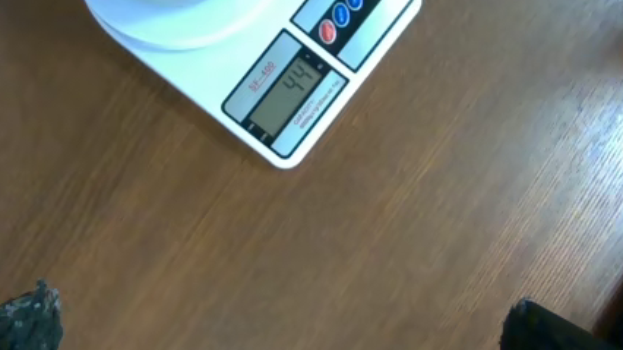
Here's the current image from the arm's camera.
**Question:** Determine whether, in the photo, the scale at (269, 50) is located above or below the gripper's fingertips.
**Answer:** above

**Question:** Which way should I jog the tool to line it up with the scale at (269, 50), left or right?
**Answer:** left

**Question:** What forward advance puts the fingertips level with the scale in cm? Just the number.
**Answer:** 23.9

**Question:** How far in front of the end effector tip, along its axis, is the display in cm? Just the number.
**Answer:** 22.4

